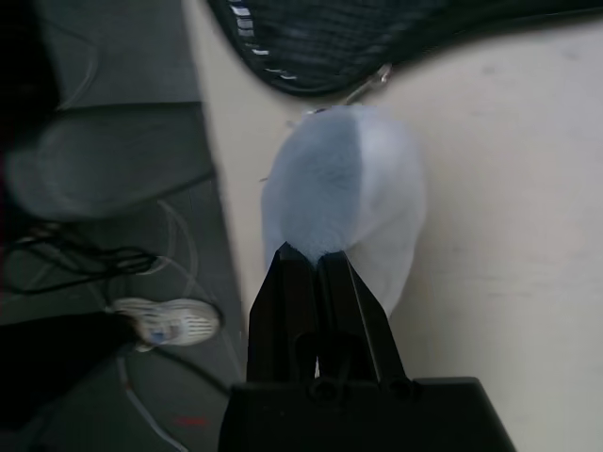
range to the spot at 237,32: 20.0 centimeters
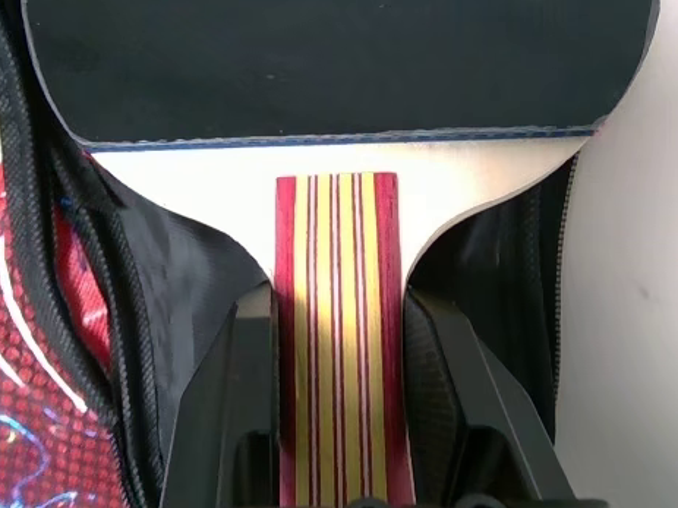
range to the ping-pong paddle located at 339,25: 11.3 centimeters
